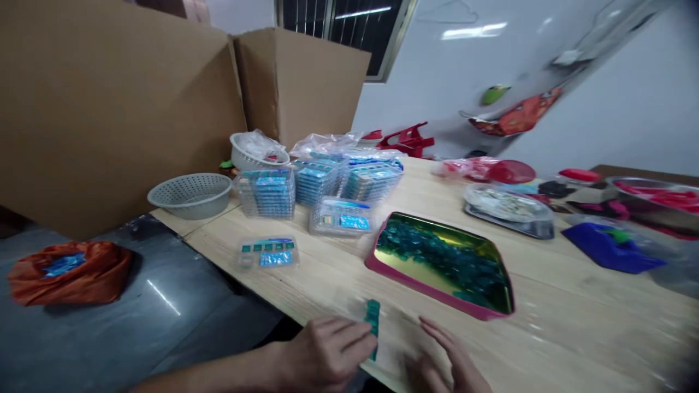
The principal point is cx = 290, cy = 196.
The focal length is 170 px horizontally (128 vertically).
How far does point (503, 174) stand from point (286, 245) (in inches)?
41.88

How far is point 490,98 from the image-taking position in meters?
1.281

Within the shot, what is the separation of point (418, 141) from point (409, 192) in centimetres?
111.2

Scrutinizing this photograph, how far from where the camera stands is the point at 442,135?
178.5 cm

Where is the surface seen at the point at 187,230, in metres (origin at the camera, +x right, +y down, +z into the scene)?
(-0.317, 0.137, 0.523)

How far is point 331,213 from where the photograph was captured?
43.2 centimetres

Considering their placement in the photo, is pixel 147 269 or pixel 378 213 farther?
pixel 147 269

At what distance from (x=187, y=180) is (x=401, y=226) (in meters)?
0.736

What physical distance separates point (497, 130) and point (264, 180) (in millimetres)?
1952

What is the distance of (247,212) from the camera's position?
0.540 meters

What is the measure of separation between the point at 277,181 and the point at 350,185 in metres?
0.247

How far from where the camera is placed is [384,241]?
0.459 metres

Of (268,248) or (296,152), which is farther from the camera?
(296,152)

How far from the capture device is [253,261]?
0.411m

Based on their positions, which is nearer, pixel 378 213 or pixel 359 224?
pixel 359 224

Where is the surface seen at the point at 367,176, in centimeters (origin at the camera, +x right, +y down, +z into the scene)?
(22.3, -7.8, 50.0)

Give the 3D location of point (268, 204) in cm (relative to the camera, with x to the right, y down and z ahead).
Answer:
(-6.7, 3.0, 49.3)

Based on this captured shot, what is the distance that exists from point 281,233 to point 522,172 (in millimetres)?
1125

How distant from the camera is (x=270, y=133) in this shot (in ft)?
2.384

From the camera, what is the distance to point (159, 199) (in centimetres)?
53.2

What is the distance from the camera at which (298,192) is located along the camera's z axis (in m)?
0.573

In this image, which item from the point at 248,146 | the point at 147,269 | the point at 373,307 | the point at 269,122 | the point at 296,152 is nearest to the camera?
the point at 373,307

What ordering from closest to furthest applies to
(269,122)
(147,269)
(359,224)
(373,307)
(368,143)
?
(373,307) → (359,224) → (269,122) → (368,143) → (147,269)
